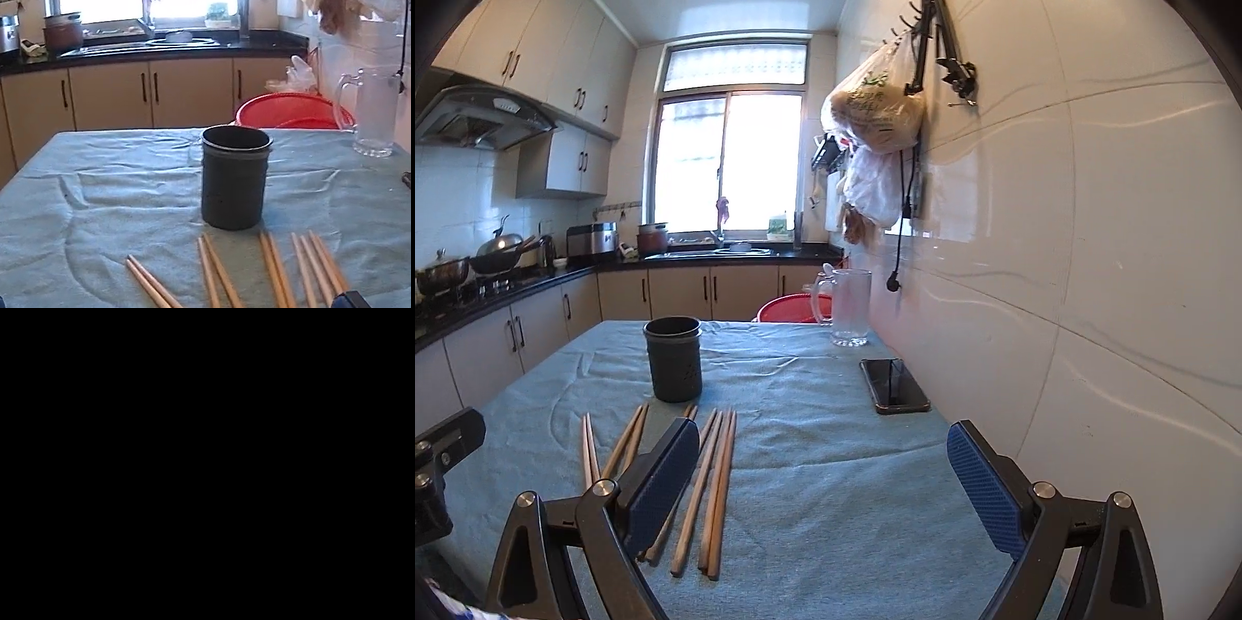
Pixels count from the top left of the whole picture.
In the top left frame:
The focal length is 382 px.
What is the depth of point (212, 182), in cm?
41.8
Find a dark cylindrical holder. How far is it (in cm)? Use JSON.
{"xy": [234, 177], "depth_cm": 40.0}
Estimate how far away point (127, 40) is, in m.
2.03
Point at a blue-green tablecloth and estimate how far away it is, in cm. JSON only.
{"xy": [80, 218], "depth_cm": 46.2}
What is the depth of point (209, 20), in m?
2.02
